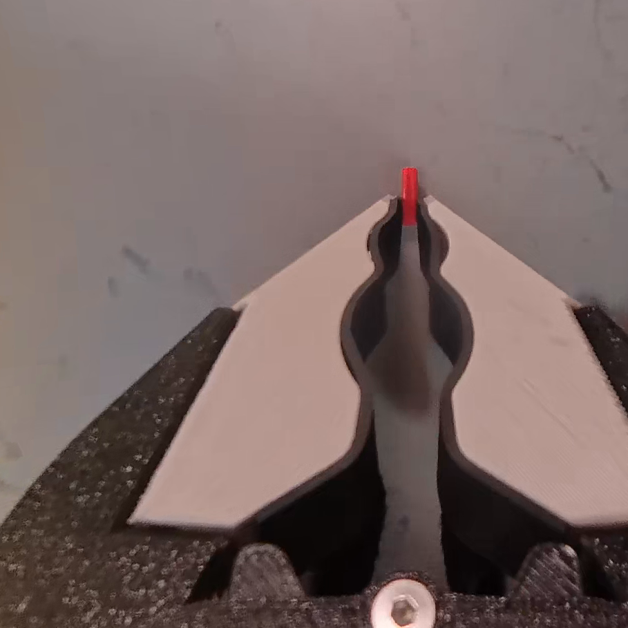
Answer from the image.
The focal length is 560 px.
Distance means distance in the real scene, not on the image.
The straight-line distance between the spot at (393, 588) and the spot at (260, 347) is 1.7 in.
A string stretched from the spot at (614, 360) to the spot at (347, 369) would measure 1.6 in.
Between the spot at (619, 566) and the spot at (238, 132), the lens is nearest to the spot at (619, 566).
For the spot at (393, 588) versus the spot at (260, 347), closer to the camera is the spot at (393, 588).
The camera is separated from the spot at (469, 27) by 5.8 in.
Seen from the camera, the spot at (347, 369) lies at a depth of 3.4 in.
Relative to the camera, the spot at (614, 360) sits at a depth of 3.1 in.
